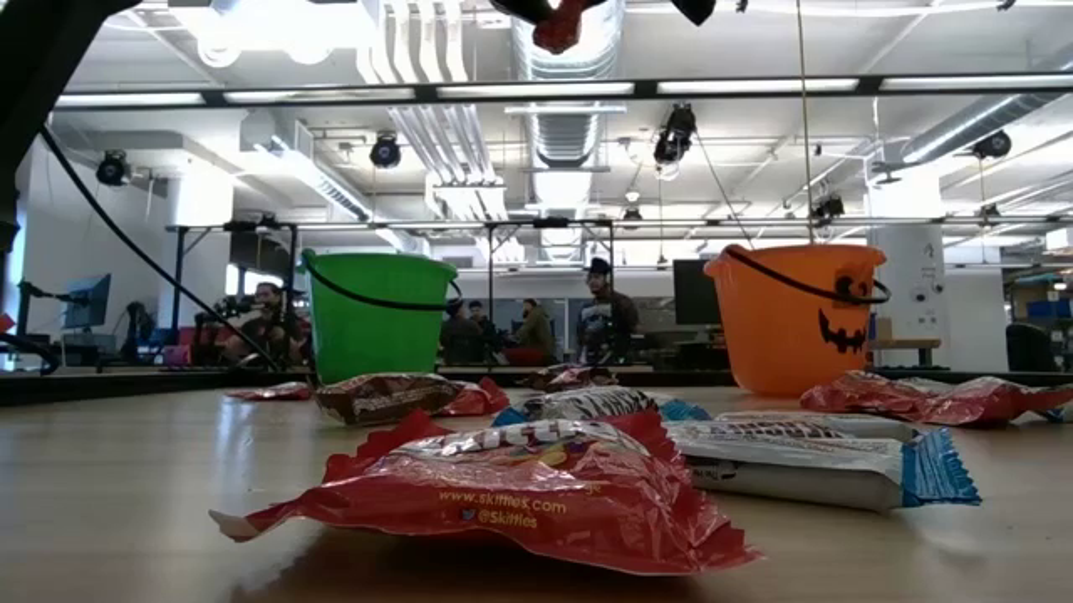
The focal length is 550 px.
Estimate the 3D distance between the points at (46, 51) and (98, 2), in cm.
5.9
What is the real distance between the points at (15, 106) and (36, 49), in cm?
4.4
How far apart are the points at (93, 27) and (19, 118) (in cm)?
9.3
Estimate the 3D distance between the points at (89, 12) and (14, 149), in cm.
12.0
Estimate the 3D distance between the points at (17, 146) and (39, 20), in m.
0.093
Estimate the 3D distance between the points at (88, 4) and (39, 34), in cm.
4.4
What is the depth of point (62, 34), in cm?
40.7
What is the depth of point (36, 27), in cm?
39.5
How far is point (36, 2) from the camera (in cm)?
39.7
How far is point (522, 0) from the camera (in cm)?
49.6
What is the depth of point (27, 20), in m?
0.394
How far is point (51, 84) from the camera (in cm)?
41.5
